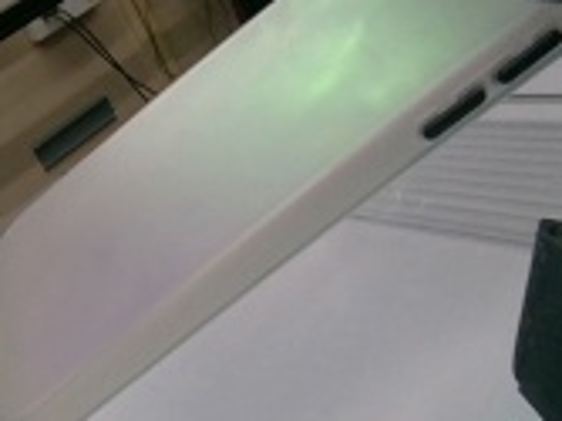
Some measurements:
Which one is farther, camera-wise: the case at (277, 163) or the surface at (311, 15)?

The surface at (311, 15).

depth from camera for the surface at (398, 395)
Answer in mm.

285 millimeters.

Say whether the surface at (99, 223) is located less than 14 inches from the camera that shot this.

Yes.

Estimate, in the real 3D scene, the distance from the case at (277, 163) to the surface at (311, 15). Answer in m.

0.048 meters.

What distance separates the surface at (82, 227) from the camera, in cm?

15.9 centimeters.

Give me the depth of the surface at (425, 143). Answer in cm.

11.7 centimeters.

